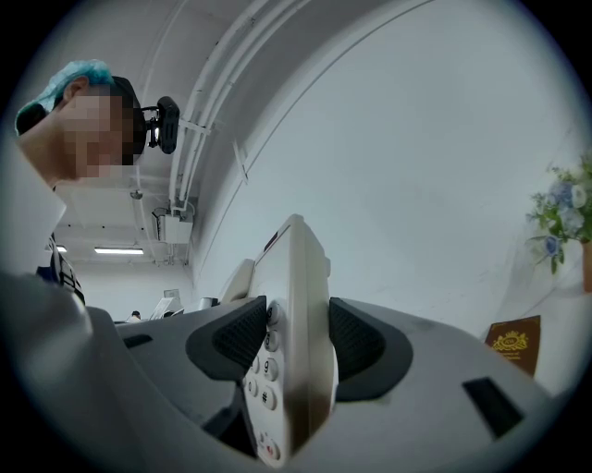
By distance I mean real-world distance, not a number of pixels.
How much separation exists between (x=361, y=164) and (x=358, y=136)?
132 mm

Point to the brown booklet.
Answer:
(513, 341)

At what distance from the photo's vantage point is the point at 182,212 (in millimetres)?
2301

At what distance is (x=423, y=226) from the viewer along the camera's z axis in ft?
1.063

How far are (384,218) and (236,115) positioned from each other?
216.2 cm

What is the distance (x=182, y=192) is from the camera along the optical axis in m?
1.636

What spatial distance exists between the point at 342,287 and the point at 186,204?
244.3cm

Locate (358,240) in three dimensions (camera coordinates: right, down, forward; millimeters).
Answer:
(226, 30, 471)

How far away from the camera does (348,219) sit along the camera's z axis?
0.501m

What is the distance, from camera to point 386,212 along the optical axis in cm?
40.5

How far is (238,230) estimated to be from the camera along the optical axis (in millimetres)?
1191

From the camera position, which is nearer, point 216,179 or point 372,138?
point 372,138

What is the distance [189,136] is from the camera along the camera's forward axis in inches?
54.22

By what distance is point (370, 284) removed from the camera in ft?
1.411

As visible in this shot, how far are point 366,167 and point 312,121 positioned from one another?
0.443 m

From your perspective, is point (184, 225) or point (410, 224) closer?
point (410, 224)

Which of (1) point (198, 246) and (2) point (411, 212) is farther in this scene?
(1) point (198, 246)

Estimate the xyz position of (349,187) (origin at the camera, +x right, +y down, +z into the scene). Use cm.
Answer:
(20.7, -17.3, 50.0)
